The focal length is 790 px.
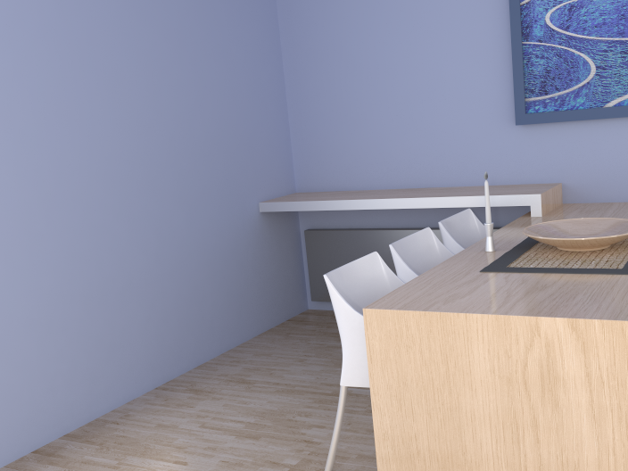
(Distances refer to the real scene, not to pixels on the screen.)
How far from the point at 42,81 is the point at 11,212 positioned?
0.63 metres

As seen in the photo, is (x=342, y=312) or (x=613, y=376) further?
(x=342, y=312)

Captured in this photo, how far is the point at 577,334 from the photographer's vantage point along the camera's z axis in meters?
2.33

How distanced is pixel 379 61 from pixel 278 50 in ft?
2.42

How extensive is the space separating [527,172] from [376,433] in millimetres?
2428

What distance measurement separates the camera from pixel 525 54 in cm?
448

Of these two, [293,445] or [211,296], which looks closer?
[293,445]

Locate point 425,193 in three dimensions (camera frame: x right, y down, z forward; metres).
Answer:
(0.67, -0.25, 4.74)

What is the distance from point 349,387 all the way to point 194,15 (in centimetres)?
229

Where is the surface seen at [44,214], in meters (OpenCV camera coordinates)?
(-1.24, -0.10, 3.66)

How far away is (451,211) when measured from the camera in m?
4.96

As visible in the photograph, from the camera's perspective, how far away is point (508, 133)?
4.69 meters

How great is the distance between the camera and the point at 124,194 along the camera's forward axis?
410 cm

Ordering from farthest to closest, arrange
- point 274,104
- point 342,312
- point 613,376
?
1. point 274,104
2. point 342,312
3. point 613,376

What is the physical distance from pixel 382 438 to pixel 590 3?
2.77 metres

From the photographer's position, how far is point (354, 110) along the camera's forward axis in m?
5.17

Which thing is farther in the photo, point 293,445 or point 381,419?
point 293,445

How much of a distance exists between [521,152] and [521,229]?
93 cm

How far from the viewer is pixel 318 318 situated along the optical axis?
5.38m

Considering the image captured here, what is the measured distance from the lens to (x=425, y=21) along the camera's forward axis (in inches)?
190

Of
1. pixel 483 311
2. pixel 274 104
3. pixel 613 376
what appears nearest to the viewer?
pixel 613 376

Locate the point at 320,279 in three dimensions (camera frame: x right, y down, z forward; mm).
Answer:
(46, 305, 5456)

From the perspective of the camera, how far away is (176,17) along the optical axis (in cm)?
446
